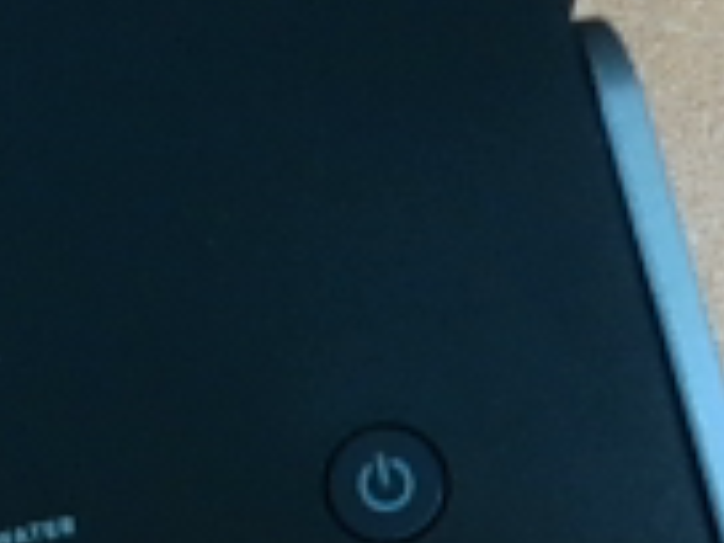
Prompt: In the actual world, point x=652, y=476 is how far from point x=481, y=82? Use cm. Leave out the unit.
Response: 4.6

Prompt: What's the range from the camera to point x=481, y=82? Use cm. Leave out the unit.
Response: 17.6

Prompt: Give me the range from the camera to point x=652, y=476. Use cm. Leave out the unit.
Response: 16.2

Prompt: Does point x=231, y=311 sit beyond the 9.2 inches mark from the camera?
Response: no

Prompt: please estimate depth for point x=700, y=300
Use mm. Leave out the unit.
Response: 169

